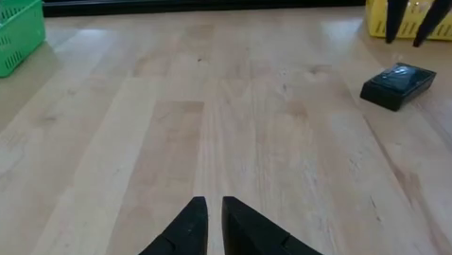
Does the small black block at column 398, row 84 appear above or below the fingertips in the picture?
above
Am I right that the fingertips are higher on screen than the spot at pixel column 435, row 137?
no
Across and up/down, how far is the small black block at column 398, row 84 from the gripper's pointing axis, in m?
right 0.179 metres and up 0.020 metres
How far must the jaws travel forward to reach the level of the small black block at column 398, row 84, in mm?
approximately 176 millimetres
